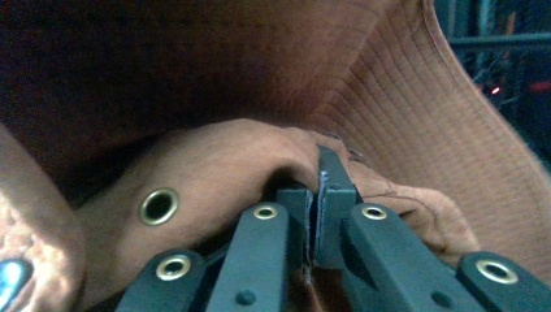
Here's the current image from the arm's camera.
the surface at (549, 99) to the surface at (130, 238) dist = 1.885 meters
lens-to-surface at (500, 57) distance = 1.490 meters
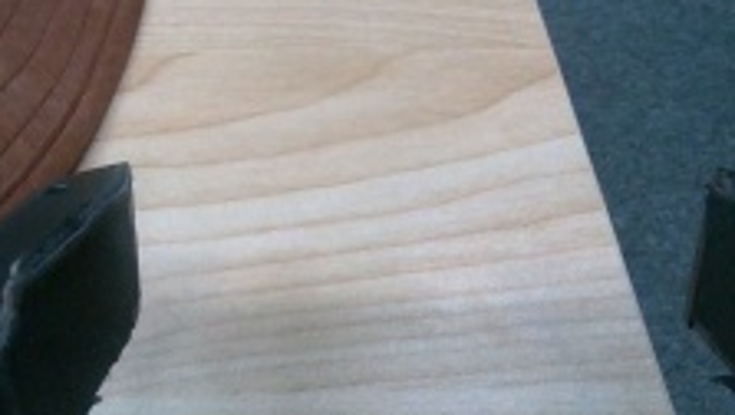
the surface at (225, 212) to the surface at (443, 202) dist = 0.044 meters
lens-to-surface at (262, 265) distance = 0.137 meters
